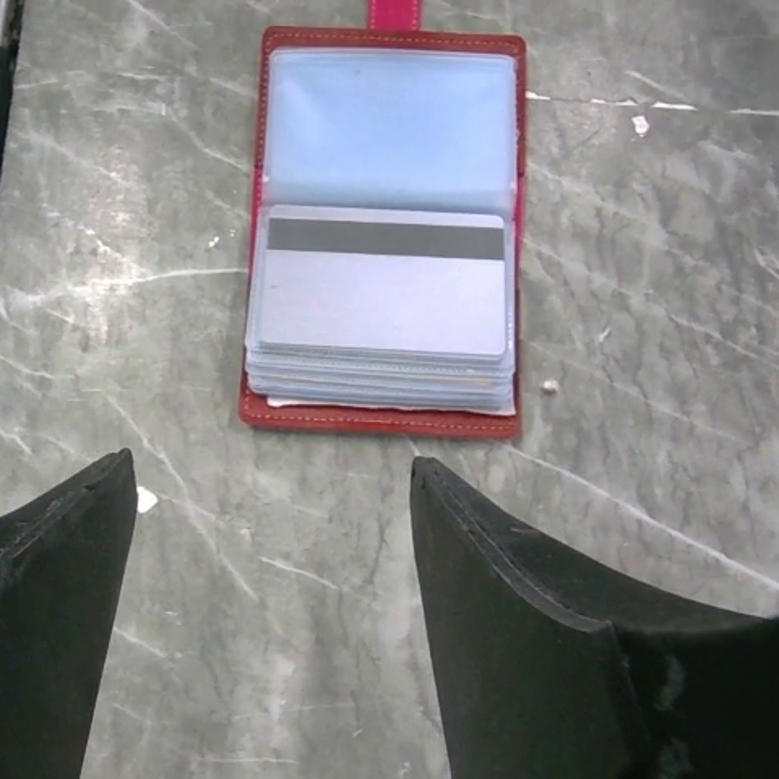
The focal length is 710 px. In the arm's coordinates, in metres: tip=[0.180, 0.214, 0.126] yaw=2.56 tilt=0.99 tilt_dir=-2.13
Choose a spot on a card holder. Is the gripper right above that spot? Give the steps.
Card holder: at (390, 106)
Spot straight below the gripper: (291, 474)
Offset right in the picture ~ 0.038 m
Offset up in the picture ~ 0.139 m
Picture right, in the arm's axes = (cos(yaw), sin(yaw)) = (cos(2.56), sin(2.56)) = (-0.836, 0.549)
Picture up, in the arm's axes = (-sin(yaw), cos(yaw)) = (-0.549, -0.836)
Move = offset right * picture right + offset up * picture up = 0.038 * (-0.836, 0.549) + 0.139 * (-0.549, -0.836) = (-0.108, -0.095) m
Target = tip + move = (0.180, 0.214) + (-0.108, -0.095) = (0.072, 0.119) m
Length of the move = sqrt((-0.108)**2 + (-0.095)**2) = 0.144 m
Lined up (within 0.02 m)? 0.144 >= 0.02, so no
